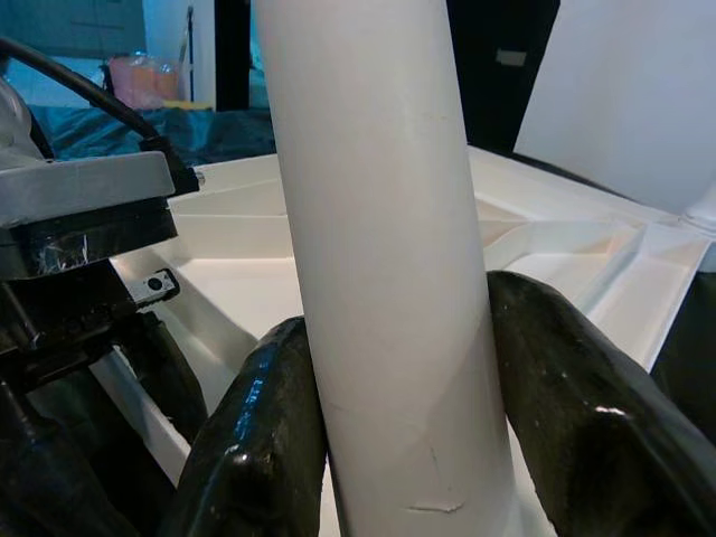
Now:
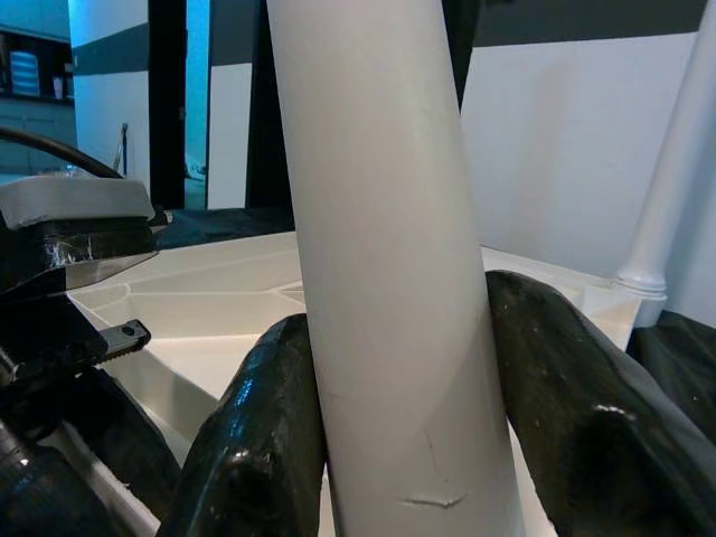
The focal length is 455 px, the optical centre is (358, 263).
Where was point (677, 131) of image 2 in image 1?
out of view
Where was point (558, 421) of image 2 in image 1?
on the gripper
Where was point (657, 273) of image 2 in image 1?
out of view
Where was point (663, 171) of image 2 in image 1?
out of view
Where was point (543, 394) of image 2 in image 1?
on the gripper
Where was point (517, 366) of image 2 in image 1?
on the gripper
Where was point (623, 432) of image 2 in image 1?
on the gripper
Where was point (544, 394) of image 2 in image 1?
on the gripper
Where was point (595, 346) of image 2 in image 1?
on the gripper
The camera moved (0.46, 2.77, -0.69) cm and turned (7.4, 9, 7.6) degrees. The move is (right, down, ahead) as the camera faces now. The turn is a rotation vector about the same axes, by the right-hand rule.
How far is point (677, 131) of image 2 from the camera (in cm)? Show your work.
Same point in image 1: out of view, so can't triangulate
Depth: about 48.2 cm
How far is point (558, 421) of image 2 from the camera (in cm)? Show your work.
Same point in image 1: it moves with the camera, so can't triangulate
Depth: about 6.0 cm
